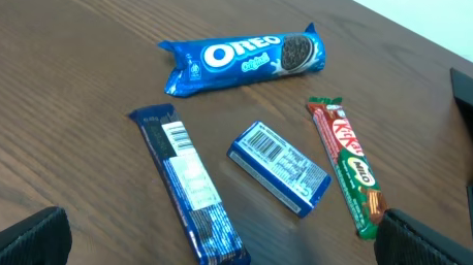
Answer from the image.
the blue Oreo packet at [228, 62] ahead of fingertips along the tool axis (inches): 9
